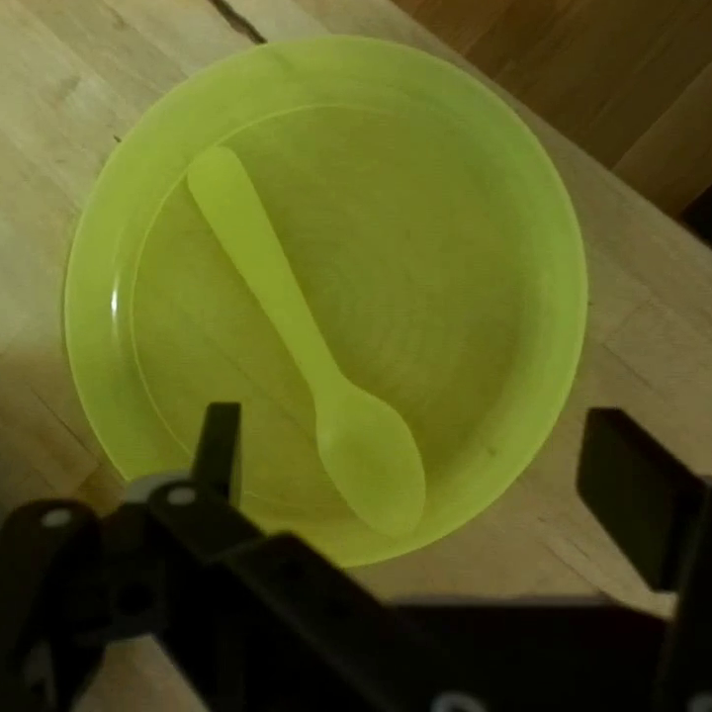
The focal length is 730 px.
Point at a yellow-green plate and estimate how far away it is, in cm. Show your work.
Location: (456, 297)
Edge pixels: (91, 193), (572, 384)
Span in pixels = sqrt((572 - 91)**2 + (384 - 193)**2) = 518 px
Actual span ~ 18.2 cm
Depth = focal length * actual span / span in pixels = 730 * 18.2 / 518 = 25.6 cm
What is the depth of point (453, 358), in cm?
25.5
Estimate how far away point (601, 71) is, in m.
1.092
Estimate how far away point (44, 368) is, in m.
0.303
